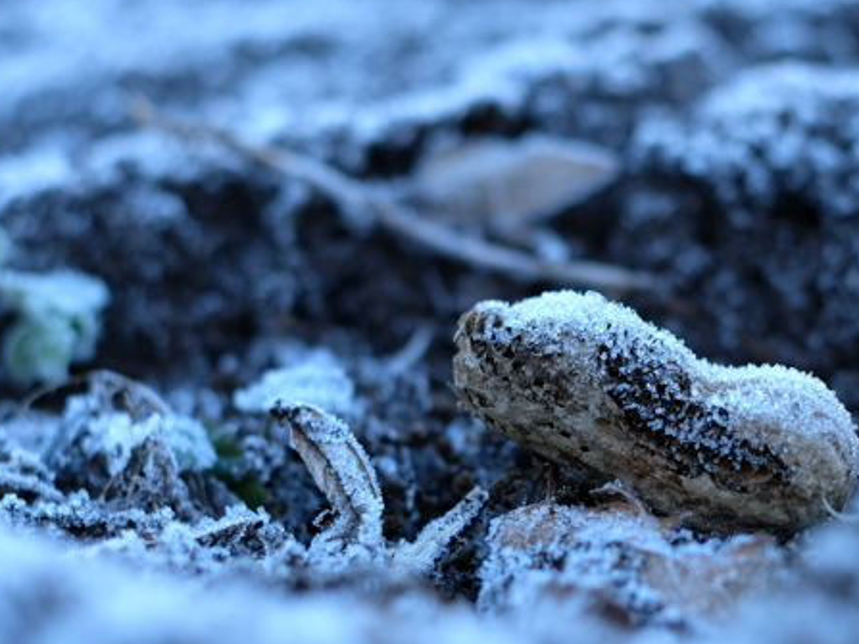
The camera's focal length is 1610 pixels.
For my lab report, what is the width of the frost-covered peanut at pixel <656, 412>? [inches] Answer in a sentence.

The physical width of the frost-covered peanut at pixel <656, 412> comes out to 0.5 in.

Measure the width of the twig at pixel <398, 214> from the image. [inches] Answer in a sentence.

Side to side, the width of the twig at pixel <398, 214> is about 0.1 in.

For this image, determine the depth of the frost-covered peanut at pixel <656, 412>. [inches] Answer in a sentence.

Judging by eye, the frost-covered peanut at pixel <656, 412> is 5.1 in from the camera.

